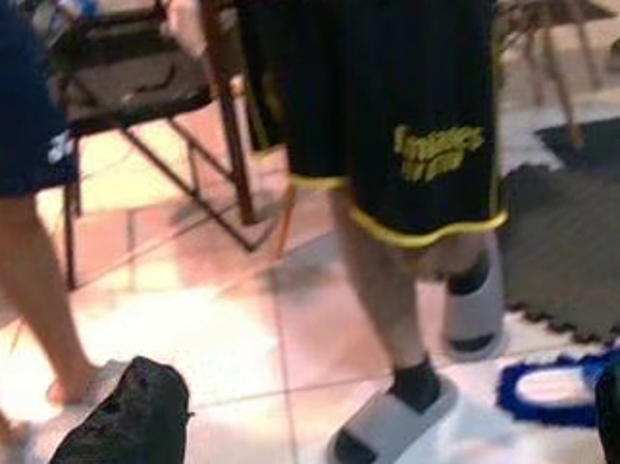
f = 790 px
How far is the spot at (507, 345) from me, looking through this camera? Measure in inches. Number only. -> 54.7
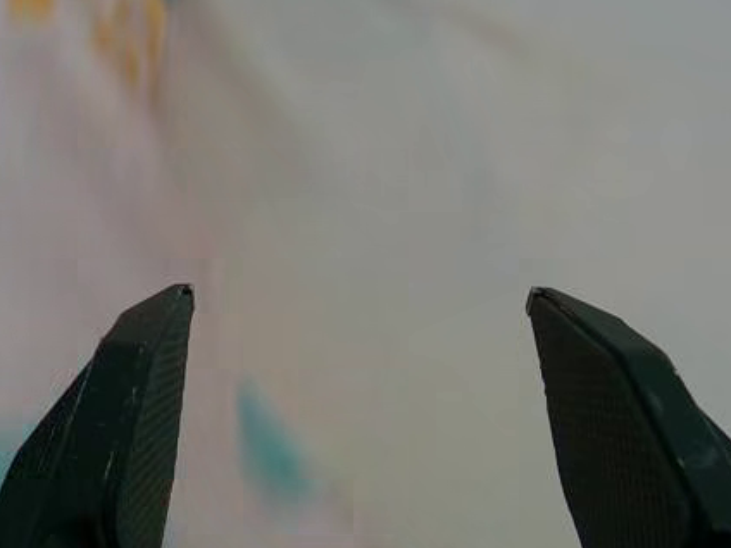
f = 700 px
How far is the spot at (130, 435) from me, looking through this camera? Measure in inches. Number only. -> 3.0
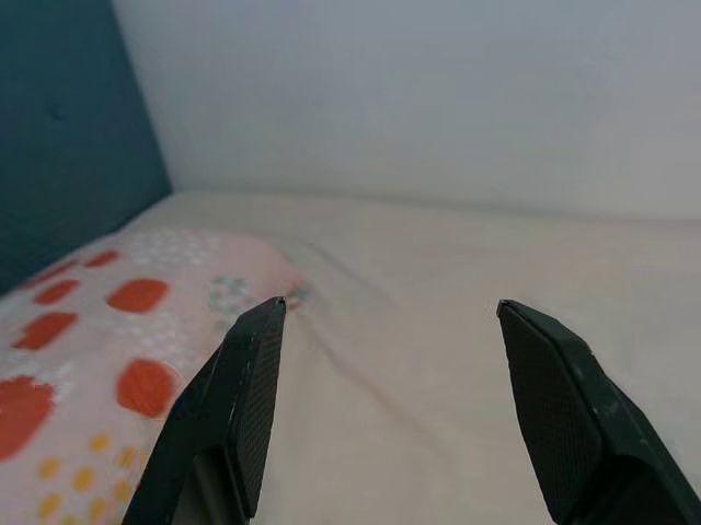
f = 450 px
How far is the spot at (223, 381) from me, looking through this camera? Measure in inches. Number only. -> 3.0
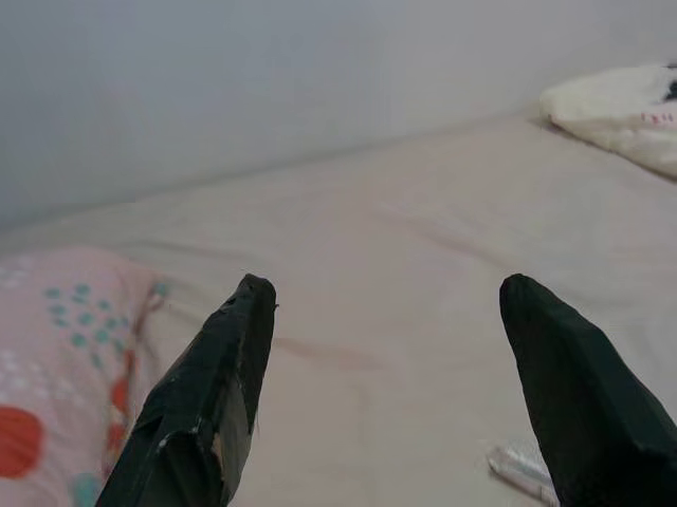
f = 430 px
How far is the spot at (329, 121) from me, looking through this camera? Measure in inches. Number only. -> 34.7
